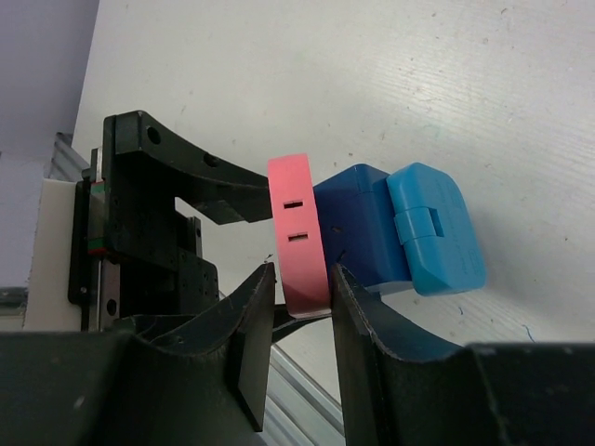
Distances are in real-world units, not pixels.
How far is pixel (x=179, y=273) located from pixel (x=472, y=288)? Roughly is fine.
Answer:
143 mm
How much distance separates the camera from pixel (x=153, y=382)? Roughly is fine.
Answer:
41 mm
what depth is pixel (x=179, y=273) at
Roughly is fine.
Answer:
182 mm
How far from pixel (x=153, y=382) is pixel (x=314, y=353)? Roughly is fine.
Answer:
293 mm
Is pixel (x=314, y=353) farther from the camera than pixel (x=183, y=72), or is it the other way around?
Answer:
pixel (x=183, y=72)
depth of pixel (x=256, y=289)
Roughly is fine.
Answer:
112 mm
